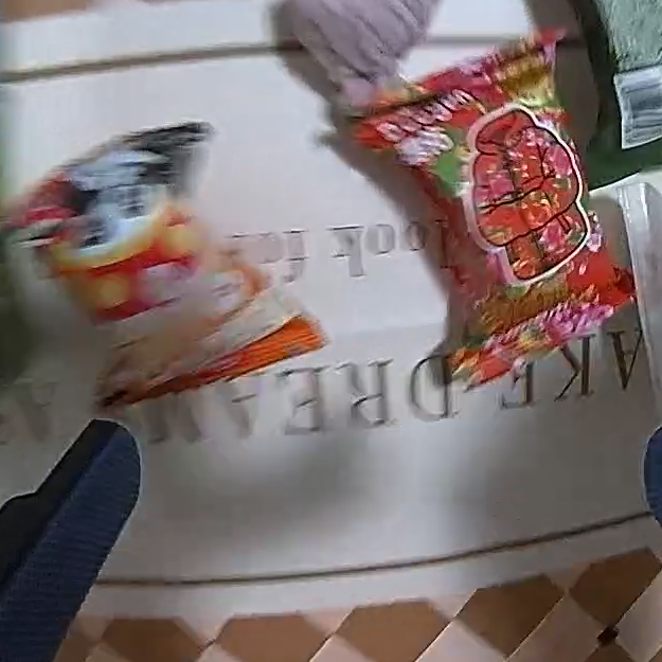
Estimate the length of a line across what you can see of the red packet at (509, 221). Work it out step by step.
Physical size ≈ 11.5 cm
Endpoints: (448, 68), (560, 347)
Size in the image = sqrt((560 - 448)^2 + (347 - 68)^2) = 301 px
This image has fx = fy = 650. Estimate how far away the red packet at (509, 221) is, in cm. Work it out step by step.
Depth = focal length * physical size / size in the image = 650 * 11.5 / 301 = 24.8 cm
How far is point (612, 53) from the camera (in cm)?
21.9
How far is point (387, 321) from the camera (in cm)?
24.0
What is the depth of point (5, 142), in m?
0.208
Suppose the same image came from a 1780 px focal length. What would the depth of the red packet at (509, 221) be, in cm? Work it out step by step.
Depth = focal length * physical size / size in the image = 1780 * 11.5 / 301 = 68.0 cm
